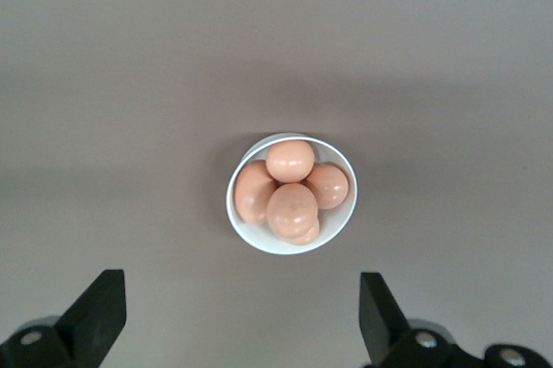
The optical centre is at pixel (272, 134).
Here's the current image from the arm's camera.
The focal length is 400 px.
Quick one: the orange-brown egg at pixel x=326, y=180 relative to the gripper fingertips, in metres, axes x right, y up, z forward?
(0.059, 0.019, 0.193)
